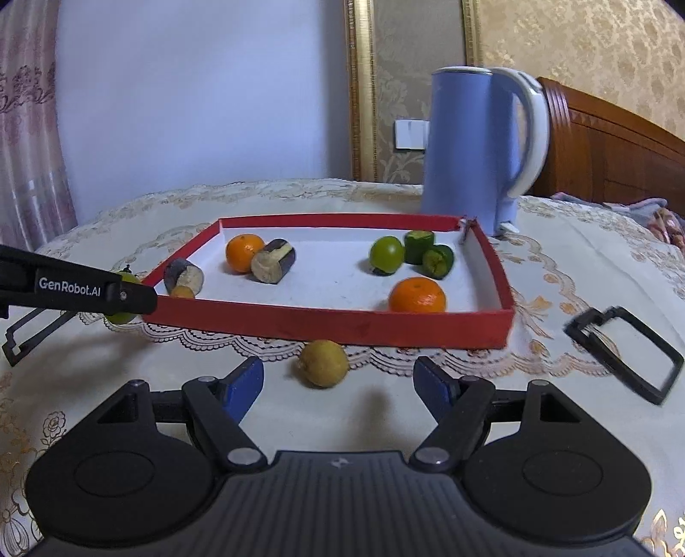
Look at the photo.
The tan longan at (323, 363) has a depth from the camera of 18 centimetres.
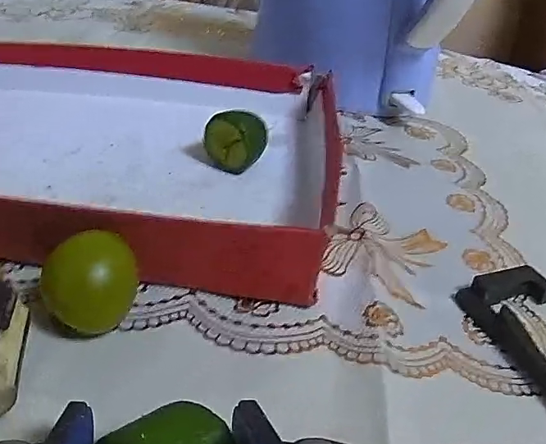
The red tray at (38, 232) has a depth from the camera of 22 centimetres.
